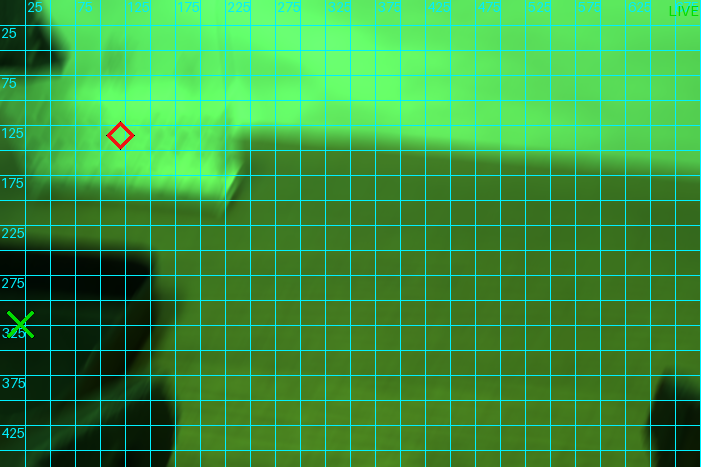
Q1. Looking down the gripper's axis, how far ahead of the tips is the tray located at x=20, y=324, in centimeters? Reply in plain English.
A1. Around 18.0 centimetres forward.

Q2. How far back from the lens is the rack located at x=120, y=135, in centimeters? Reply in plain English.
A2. I'd estimate 42.3 centimetres.

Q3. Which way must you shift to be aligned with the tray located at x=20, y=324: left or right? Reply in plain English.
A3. Hmm, left.

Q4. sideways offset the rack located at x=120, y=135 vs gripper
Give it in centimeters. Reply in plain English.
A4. Roughly 25.6 centimetres left for the rack located at x=120, y=135.

